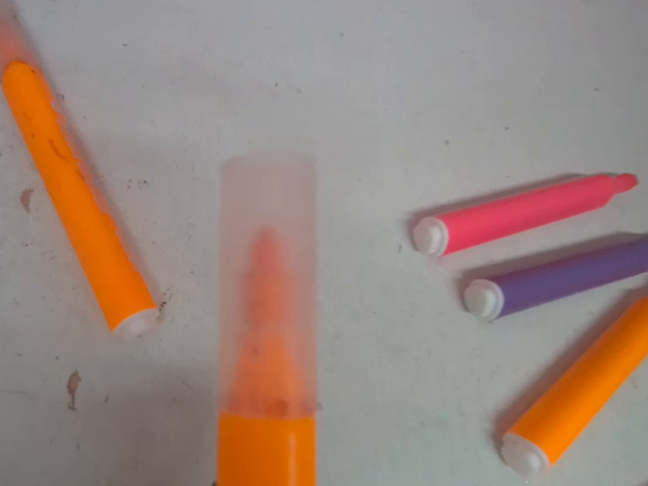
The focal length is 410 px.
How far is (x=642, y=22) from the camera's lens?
0.941ft

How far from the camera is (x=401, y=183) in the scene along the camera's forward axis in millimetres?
183

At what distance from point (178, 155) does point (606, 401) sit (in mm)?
180

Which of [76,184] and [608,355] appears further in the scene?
[608,355]

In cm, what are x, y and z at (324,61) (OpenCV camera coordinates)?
(-0.2, -7.7, 19.4)

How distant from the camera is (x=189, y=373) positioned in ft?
0.42

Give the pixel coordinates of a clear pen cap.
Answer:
[269, 267]

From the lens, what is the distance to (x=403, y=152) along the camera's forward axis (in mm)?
190

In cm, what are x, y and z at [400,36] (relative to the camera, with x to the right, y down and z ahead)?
(3.5, -9.4, 21.6)

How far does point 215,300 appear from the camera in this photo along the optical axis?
0.14m

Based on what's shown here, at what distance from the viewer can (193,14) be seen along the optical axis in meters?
0.18

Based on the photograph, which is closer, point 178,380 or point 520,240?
point 178,380

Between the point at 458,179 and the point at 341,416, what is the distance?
0.11 meters

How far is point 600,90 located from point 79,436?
11.36 inches

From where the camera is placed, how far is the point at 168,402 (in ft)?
0.40

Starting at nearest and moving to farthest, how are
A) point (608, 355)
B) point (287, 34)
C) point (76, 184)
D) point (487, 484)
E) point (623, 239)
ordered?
point (76, 184) < point (487, 484) < point (608, 355) < point (287, 34) < point (623, 239)

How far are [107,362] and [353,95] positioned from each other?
0.476 feet

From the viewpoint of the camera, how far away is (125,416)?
116 millimetres
